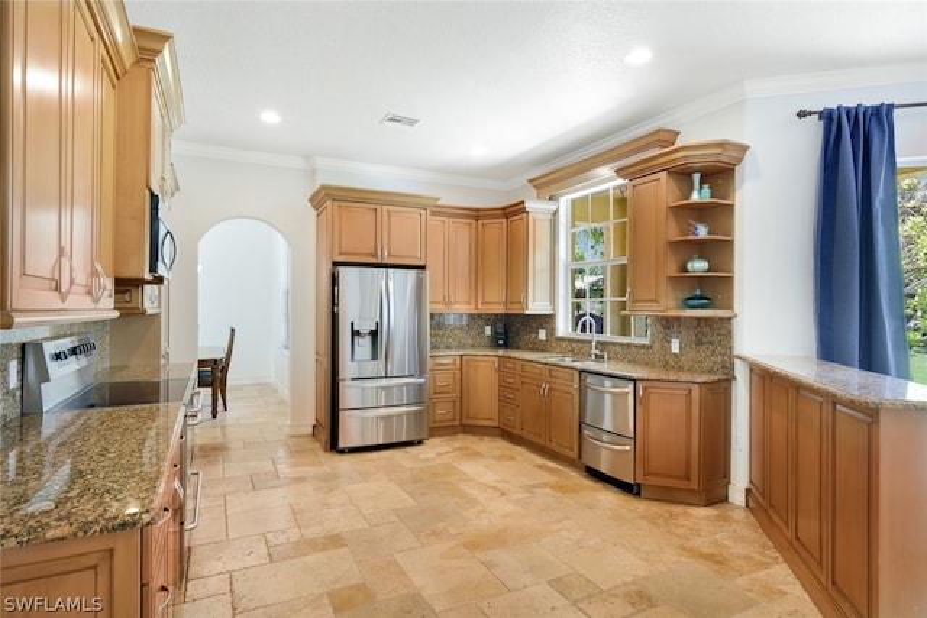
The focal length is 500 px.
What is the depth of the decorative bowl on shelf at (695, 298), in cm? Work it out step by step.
Edges: (681, 301), (712, 301)
Actual size ≈ 22.2 cm
Size in the image = 712 - 681 = 31 px
Depth = focal length × actual size / size in the image = 500 × 22.2 / 31 = 358.1 cm
